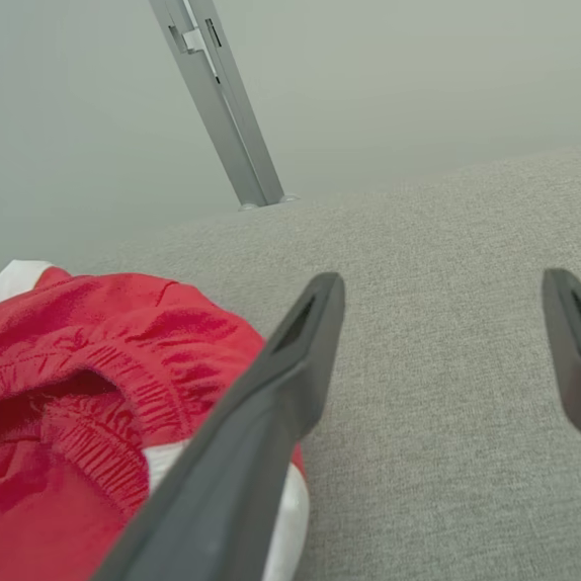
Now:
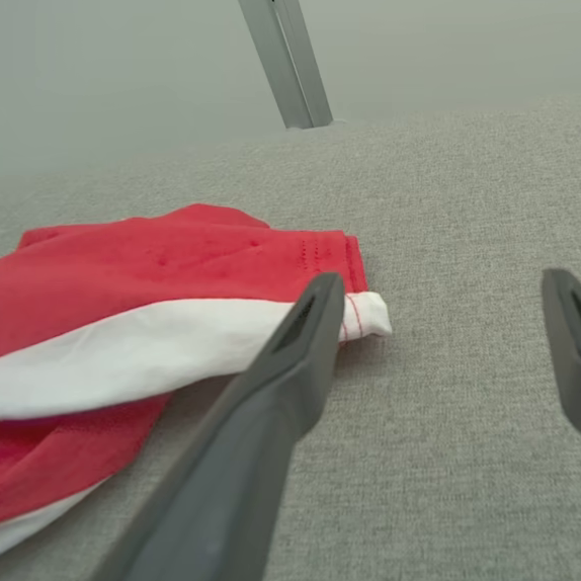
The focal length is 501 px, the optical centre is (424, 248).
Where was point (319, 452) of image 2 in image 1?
hidden
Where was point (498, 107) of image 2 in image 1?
[417, 181]
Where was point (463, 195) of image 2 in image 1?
[381, 258]
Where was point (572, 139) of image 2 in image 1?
[471, 205]
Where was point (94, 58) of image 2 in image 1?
[58, 153]
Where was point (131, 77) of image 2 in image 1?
[93, 168]
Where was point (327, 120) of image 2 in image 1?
[278, 197]
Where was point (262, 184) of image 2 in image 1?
[216, 260]
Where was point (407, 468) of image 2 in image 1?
[329, 469]
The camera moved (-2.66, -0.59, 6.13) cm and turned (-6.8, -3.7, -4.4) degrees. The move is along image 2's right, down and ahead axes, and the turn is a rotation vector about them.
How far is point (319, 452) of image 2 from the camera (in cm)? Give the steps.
Same point in image 1: hidden, so can't triangulate
Estimated depth ≈ 16.7 cm
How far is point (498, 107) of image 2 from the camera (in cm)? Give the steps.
Same point in image 1: (417, 181)
Lens distortion: small
Corrected for the turn = (417, 181) rotated by (6.8, 3.7, 4.4) degrees = (457, 120)
Shift in x = 457 - 498 = -41 px
Pixels from centre = 457 - 424 = 33 px
Depth = (focal length · move right - pixels from centre · move ahead) / shift = (501 · (-2.66) - 33 · 6.13) / (-41) = (-1332.66 - 202.29) / (-41) = -1534.95 / (-41) = 37.4 cm
